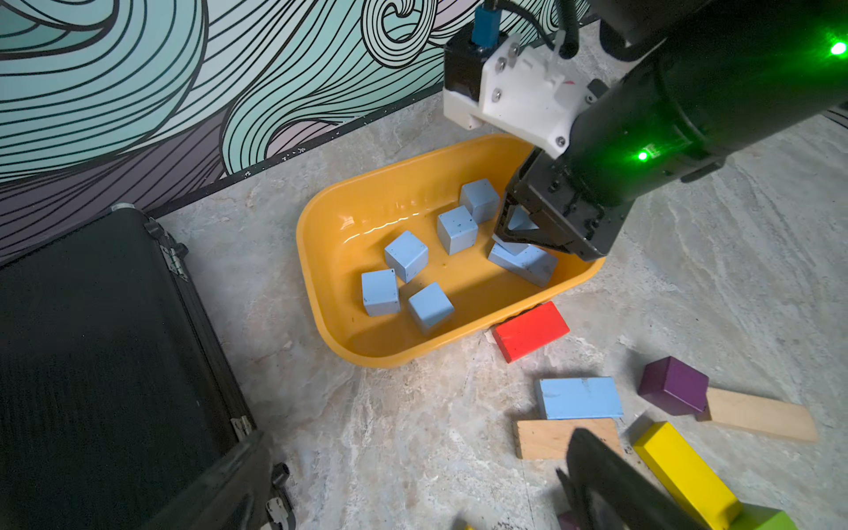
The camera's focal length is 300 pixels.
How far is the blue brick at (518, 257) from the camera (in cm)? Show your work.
True size ~ 6.1 cm
Opposite edges: (493, 245), (552, 273)
Size in the image = sqrt((552 - 493)**2 + (273 - 245)**2) = 65 px
Depth = focal length * true size / size in the image = 300 * 6.1 / 65 = 28.2 cm
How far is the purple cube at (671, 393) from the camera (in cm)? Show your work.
True size ~ 3.9 cm
Opposite edges: (662, 409), (688, 365)
Size in the image = sqrt((688 - 662)**2 + (409 - 365)**2) = 51 px
Depth = focal length * true size / size in the image = 300 * 3.9 / 51 = 22.9 cm
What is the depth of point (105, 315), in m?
0.221
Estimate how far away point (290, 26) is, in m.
0.328
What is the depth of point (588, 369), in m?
0.262
